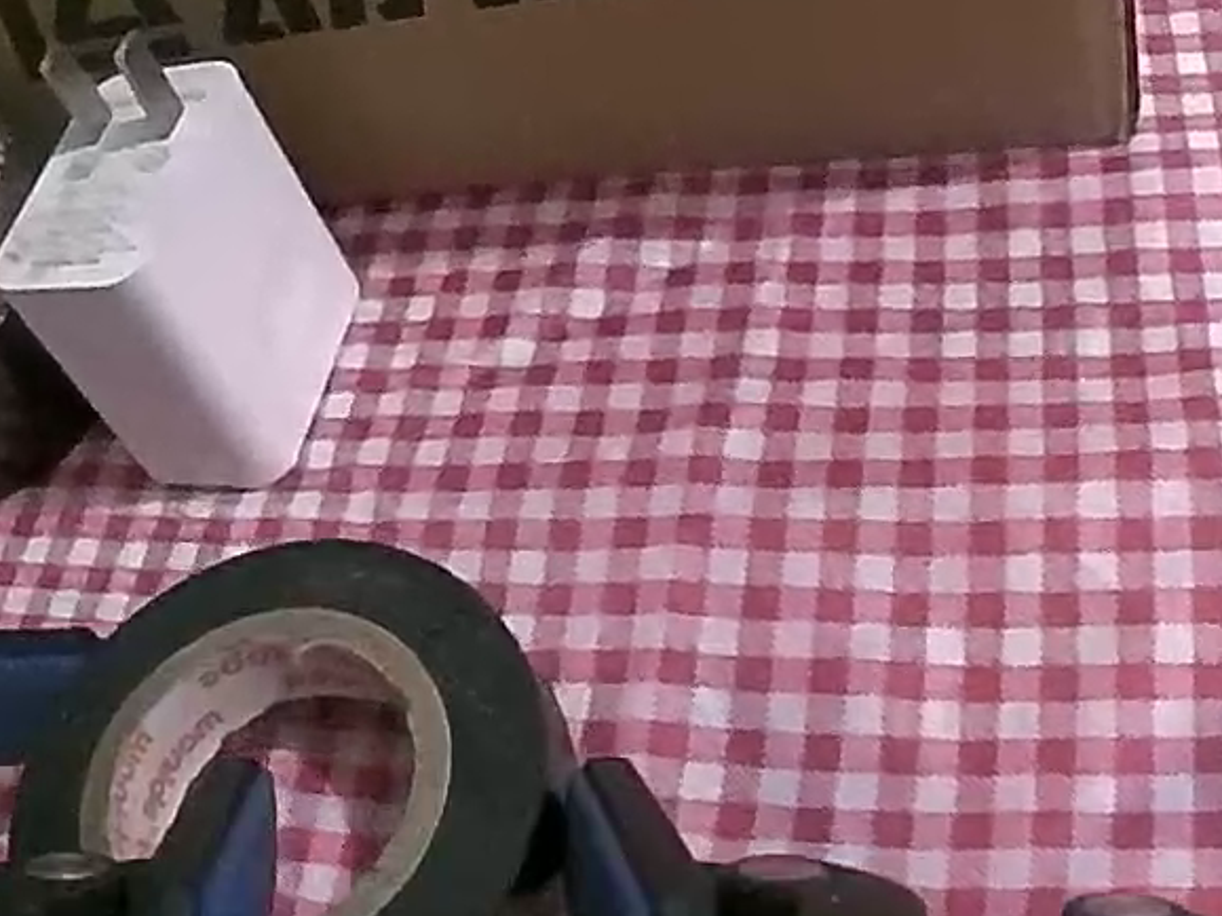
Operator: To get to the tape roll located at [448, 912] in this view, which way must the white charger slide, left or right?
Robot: Right.
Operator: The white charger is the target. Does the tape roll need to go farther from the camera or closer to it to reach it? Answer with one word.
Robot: Farther.
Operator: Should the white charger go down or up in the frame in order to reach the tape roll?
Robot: Down.
